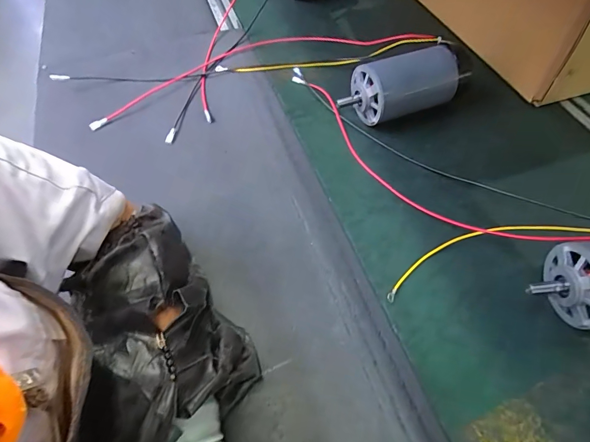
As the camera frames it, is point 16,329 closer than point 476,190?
Yes

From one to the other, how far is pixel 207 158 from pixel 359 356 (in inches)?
12.55

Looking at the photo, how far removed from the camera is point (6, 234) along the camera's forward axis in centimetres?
24.3

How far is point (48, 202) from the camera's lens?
27.5 centimetres

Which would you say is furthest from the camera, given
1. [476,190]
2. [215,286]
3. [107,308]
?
[476,190]

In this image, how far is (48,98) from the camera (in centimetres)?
60.9

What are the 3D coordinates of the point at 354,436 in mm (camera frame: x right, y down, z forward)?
(50, 179, 306)

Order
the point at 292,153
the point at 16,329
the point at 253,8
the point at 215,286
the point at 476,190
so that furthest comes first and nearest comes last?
the point at 253,8 → the point at 292,153 → the point at 476,190 → the point at 215,286 → the point at 16,329

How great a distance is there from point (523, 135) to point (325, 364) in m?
0.45

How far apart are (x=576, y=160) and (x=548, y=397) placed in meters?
0.31

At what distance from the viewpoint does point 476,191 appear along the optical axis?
0.45 m

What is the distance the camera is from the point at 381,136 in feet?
1.69

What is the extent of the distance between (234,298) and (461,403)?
23.2cm

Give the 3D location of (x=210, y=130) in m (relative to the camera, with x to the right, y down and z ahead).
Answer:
(-0.118, -0.129, 0.534)

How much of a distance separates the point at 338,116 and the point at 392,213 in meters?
0.18

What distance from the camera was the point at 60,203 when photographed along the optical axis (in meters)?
0.28

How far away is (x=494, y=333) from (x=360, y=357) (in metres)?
0.14

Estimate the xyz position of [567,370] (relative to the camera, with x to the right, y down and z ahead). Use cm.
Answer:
(25.4, 13.9, 33.0)

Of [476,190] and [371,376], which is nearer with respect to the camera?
[371,376]

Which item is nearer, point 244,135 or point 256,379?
point 256,379

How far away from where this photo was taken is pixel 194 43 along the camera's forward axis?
0.68 m

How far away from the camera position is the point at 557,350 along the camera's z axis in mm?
342

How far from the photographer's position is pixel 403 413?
311 millimetres
